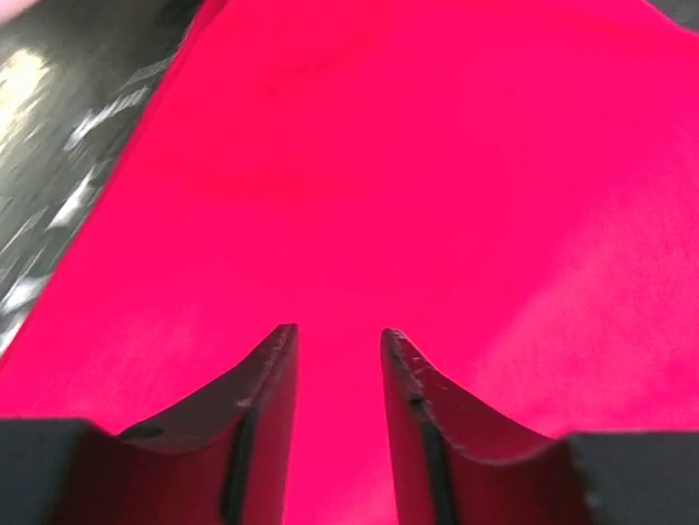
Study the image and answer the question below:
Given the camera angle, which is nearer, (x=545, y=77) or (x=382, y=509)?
(x=545, y=77)

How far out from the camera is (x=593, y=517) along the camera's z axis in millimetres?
33

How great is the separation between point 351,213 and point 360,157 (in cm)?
2.2

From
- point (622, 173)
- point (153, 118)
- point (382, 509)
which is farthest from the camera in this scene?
point (382, 509)

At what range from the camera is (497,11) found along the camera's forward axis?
0.195m

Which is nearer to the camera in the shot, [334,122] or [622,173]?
[334,122]

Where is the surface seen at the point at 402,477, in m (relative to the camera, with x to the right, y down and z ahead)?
(0.011, 0.044, 0.104)

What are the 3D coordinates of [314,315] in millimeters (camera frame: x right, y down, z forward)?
(-14, 22, 212)

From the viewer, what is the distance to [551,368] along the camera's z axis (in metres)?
0.265

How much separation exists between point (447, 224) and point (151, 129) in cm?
11.9

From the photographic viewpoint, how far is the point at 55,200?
16.9 cm

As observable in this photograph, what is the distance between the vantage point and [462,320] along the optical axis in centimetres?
23.7

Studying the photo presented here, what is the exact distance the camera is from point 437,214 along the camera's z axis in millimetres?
216

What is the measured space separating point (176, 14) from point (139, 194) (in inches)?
2.31

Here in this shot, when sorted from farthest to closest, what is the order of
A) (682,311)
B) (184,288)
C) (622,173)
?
1. (682,311)
2. (622,173)
3. (184,288)

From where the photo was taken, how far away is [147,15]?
162mm

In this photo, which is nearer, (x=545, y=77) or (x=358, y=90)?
(x=358, y=90)

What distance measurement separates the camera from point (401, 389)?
10.6 centimetres

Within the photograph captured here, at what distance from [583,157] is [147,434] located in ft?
0.709

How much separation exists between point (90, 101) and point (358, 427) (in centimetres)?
16.9

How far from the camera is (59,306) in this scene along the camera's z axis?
18.0 centimetres

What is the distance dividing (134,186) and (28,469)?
0.158m

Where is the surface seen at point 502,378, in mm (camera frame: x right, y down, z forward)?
(76, 57, 256)
